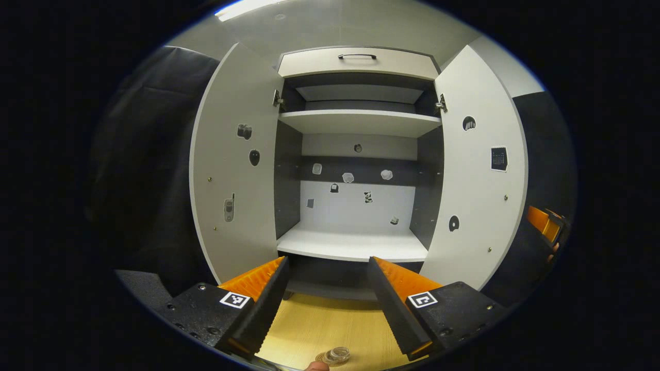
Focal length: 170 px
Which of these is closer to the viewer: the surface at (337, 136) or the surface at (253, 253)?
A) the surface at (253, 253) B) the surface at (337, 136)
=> A) the surface at (253, 253)
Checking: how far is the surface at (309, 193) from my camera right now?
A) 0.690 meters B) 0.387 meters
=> A) 0.690 meters
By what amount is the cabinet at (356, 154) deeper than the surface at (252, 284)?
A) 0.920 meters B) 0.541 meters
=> B) 0.541 meters
